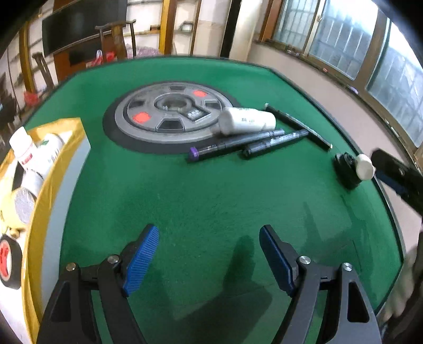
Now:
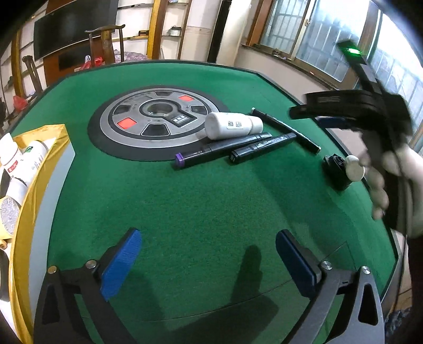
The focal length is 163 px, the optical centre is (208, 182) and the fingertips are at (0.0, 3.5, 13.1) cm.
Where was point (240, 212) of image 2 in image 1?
[250, 206]
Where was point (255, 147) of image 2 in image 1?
[268, 143]
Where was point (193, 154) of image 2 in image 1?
[207, 148]
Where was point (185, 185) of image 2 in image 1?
[198, 178]
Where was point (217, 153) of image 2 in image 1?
[231, 148]
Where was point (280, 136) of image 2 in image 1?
[293, 132]
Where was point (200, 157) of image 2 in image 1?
[214, 151]
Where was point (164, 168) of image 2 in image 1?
[178, 162]
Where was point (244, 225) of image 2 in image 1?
[252, 218]
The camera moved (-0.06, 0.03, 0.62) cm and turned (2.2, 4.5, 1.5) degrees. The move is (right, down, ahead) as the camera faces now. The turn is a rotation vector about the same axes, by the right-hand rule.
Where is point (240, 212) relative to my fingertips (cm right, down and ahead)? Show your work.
Same point in image 1: (250, 206)
Lens distortion: small
Without the rotation = (250, 206) rotated by (-2.2, -4.5, -1.5) degrees = (237, 211)
Shift in x = 237 - 240 = -3 px, too small to triangulate
Depth by eye ≈ 14.8 cm
Right of the camera = (x - centre x) * depth / focal length = (240 - 208) * 14.8 / 163 = 2.9 cm
Down from the camera = (y - centre y) * depth / focal length = (212 - 182) * 14.8 / 163 = 2.7 cm
From the fingertips = (right, down, depth) - fingertips = (2.9, 2.7, 14.8) - (0.0, 3.5, 13.1) = (2.9, -0.8, 1.7) cm
Would closing now pinch that exact spot? no
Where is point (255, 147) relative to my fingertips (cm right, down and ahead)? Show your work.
Same point in image 1: (268, 143)
Lens distortion: small
Without the rotation = (268, 143) rotated by (-2.2, -4.5, -1.5) degrees = (252, 149)
Shift in x = 252 - 255 = -3 px, too small to triangulate
Depth by eye ≈ 19.3 cm
Right of the camera ≈ 5.8 cm
Down from the camera ≈ -4.4 cm
From the fingertips = (right, down, depth) - fingertips = (5.8, -4.4, 19.3) - (0.0, 3.5, 13.1) = (5.8, -7.9, 6.2) cm
Would closing now pinch that exact spot? no
